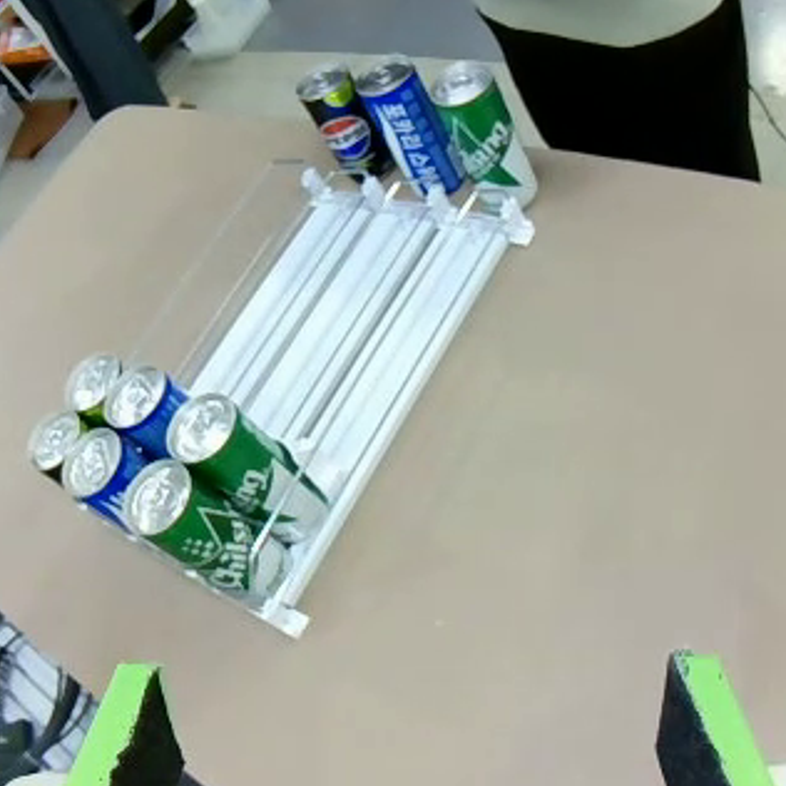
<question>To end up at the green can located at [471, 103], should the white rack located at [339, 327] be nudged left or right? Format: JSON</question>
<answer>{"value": "right"}</answer>
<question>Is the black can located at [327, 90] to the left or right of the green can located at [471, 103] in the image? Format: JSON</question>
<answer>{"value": "left"}</answer>
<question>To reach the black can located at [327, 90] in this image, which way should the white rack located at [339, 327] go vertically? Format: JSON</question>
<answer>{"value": "up"}</answer>
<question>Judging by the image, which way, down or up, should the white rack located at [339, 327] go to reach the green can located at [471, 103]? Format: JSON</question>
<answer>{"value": "up"}</answer>
